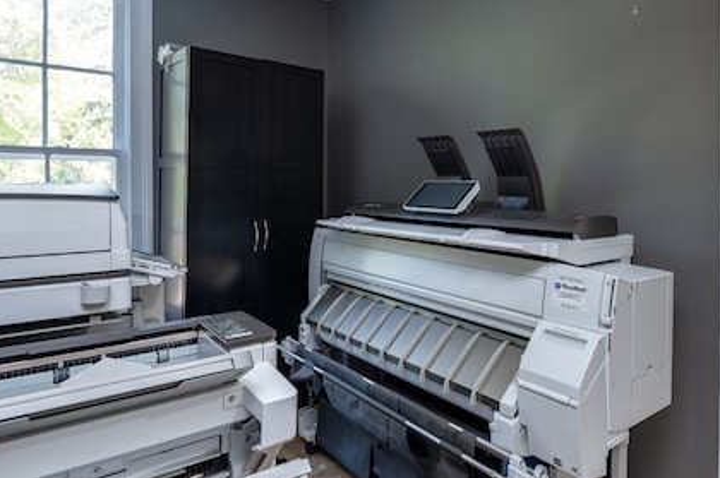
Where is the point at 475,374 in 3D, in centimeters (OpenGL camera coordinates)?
(41, -48, -185)

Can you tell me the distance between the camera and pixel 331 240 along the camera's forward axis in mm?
2609

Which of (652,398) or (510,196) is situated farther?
(510,196)

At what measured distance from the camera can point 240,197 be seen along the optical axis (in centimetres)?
281

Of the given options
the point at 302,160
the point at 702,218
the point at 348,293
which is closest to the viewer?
the point at 702,218

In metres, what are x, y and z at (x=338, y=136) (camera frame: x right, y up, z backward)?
(-0.16, 0.76, -3.58)

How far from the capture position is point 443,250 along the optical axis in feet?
6.55

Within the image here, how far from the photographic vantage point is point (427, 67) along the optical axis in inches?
112

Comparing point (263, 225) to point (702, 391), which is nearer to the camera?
point (702, 391)

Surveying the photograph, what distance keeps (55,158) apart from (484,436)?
258 cm

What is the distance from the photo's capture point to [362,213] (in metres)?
2.55

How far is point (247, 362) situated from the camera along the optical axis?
1.16m

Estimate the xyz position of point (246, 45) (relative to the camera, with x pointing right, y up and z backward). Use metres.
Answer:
(-0.78, 1.33, -3.25)

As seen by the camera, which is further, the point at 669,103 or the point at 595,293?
the point at 669,103

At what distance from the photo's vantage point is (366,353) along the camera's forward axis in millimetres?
2210

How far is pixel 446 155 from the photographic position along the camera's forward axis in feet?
7.77

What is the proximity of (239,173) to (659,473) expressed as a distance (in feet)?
7.73

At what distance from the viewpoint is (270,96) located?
2874 mm

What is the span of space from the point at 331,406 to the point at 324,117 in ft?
6.47

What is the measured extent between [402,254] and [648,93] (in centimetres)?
116

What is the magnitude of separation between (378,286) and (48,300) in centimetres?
134

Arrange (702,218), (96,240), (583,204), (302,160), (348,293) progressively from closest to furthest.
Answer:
(96,240) → (702,218) → (583,204) → (348,293) → (302,160)

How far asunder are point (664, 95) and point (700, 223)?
1.62 feet
